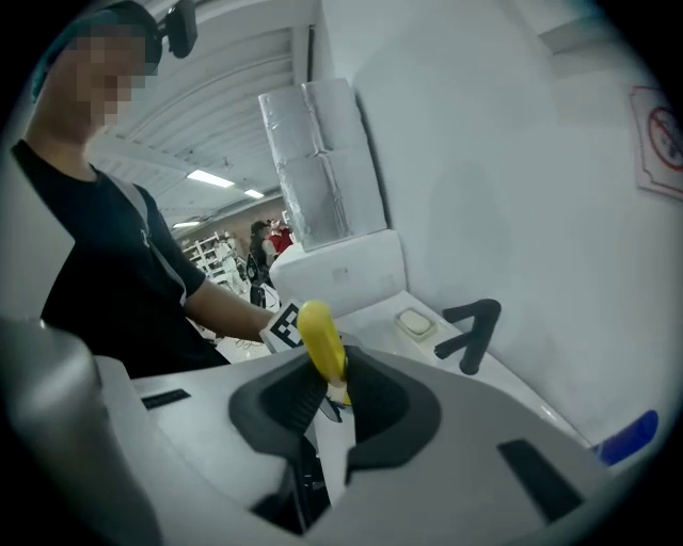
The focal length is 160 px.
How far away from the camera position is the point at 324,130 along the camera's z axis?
0.482m

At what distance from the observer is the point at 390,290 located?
2.055 feet

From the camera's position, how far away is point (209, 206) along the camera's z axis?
12.686ft

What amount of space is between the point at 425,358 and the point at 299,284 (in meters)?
0.452

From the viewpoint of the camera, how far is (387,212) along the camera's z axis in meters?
0.621

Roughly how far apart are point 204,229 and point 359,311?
6729 mm

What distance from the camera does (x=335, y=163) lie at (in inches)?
20.84

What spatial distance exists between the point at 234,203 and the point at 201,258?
222.7cm

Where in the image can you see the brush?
[318,334]

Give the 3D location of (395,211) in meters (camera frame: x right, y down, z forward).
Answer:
(0.197, -0.216, 0.565)

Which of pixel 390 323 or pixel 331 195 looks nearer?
pixel 390 323

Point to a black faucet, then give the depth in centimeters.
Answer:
[473,334], 22.1 centimeters

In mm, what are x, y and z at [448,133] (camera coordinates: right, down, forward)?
(223, -286, 240)

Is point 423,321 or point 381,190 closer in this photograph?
point 423,321

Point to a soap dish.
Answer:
(415,323)

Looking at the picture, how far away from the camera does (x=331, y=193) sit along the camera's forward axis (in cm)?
56.1

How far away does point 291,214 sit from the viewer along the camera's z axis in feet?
1.864

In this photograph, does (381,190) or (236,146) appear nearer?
(381,190)

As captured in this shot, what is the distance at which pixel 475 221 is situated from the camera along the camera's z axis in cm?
27.2

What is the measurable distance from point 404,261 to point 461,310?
1.356 feet
